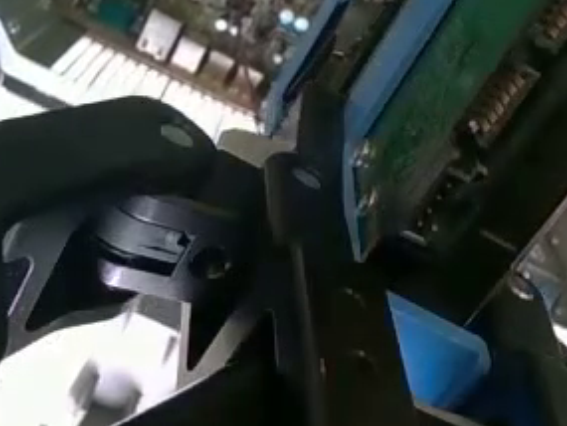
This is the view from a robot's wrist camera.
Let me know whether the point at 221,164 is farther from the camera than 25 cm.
no
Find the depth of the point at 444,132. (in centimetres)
11.9
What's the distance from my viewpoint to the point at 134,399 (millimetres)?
599
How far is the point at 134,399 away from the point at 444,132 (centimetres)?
52.0
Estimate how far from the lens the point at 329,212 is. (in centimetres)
11.3
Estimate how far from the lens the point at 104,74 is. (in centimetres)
39.6
